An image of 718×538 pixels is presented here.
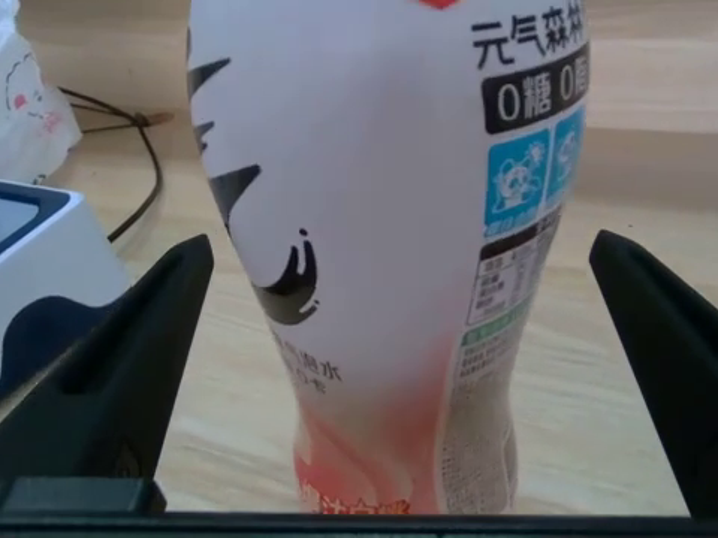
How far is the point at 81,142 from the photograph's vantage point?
0.522 metres

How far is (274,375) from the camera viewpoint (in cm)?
23.5

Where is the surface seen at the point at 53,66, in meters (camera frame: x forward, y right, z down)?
(0.641, -0.398, -0.264)

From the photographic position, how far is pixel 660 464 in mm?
181

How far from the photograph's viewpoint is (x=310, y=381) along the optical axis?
3.74 inches

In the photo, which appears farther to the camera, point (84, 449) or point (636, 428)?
point (636, 428)

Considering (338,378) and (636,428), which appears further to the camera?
(636,428)

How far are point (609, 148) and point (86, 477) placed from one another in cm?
40.9

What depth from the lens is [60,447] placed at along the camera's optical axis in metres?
0.068

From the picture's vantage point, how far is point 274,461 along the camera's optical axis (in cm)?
19.9

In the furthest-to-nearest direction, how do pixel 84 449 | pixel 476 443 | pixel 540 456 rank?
pixel 540 456, pixel 476 443, pixel 84 449

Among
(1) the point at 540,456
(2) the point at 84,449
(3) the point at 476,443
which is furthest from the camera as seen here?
(1) the point at 540,456

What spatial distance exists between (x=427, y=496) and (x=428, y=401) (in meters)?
0.034

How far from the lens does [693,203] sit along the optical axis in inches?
12.15

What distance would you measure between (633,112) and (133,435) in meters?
0.437

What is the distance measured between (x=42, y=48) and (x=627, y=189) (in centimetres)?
69.5

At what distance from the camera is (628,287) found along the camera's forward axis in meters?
0.105

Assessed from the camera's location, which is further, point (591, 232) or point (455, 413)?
point (591, 232)

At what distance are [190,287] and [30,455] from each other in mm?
46

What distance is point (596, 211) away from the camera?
312 mm

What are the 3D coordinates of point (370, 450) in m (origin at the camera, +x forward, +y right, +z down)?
(0.105, 0.002, 0.039)

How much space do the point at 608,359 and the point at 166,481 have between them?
0.647 ft

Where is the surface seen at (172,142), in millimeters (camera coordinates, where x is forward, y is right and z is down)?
(495, -187, -127)
